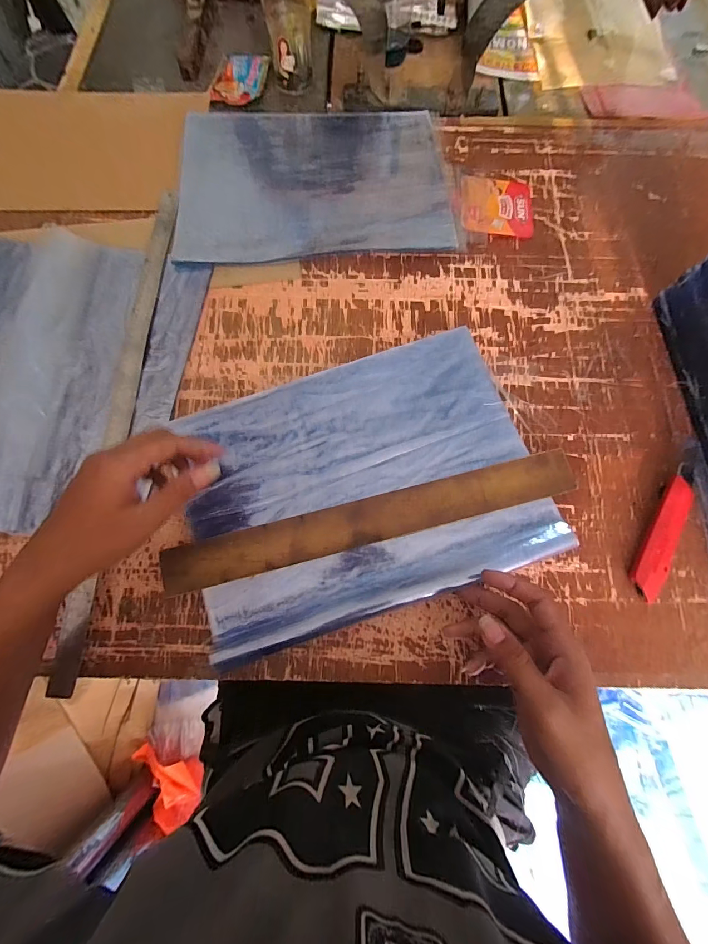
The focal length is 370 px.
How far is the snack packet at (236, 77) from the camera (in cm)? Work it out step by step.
Edges: (211, 84), (266, 84)
Physical size ≈ 8.7 cm
Size in the image = 266 - 211 = 55 px
Depth = focal length · physical size / size in the image = 370 · 8.7 / 55 = 58.5 cm
